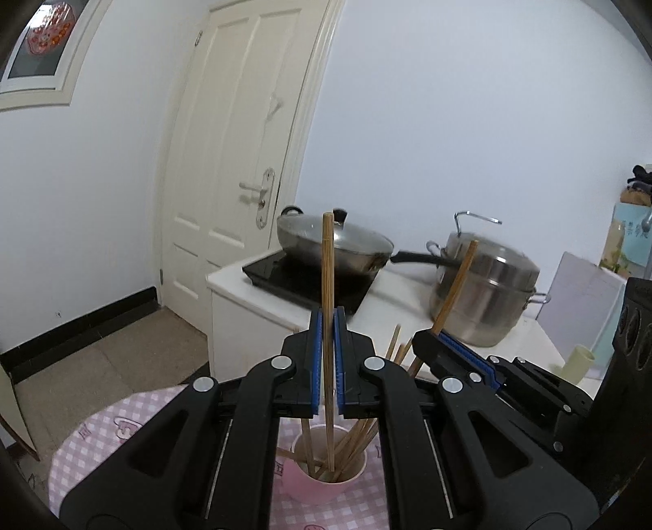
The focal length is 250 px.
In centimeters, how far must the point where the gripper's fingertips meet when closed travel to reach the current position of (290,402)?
6.7

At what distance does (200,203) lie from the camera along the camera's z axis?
1.142 metres

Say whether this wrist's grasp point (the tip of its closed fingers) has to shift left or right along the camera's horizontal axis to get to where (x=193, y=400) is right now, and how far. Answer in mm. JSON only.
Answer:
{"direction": "left", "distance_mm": 39}

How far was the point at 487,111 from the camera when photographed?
64.3 cm

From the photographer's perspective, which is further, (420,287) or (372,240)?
(420,287)

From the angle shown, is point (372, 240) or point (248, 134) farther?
point (248, 134)

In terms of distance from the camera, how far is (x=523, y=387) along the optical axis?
94 millimetres

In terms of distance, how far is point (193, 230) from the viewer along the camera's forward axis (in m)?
1.202

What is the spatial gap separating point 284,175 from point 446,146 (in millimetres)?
612

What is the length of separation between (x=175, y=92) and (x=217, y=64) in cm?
34.7

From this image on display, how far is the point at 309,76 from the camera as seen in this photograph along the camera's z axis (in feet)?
2.670

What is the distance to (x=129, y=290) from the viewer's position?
4.096ft

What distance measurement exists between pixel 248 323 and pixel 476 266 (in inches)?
20.31

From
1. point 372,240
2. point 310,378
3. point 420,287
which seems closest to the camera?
point 310,378

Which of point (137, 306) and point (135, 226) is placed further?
point (137, 306)

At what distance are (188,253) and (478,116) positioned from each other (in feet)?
4.914

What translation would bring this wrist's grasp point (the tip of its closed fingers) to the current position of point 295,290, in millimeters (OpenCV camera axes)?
(-69, 47, 393)

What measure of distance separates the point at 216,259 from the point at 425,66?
1254 millimetres

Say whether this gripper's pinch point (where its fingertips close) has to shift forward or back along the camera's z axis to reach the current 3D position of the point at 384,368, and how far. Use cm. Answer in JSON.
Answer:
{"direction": "back", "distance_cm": 5.5}

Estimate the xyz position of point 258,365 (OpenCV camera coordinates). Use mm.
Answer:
(-23, 38, 76)

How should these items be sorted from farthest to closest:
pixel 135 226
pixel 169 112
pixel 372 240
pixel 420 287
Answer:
pixel 135 226 > pixel 169 112 > pixel 420 287 > pixel 372 240

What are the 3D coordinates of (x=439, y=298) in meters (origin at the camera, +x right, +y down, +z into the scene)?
(0.271, 0.114, 0.568)

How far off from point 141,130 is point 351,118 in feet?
3.828

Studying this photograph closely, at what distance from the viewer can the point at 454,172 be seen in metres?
0.741

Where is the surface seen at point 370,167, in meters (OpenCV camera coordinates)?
(0.148, -0.293, 0.837)

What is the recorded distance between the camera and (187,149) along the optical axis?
1.109 m

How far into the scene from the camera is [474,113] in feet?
2.180
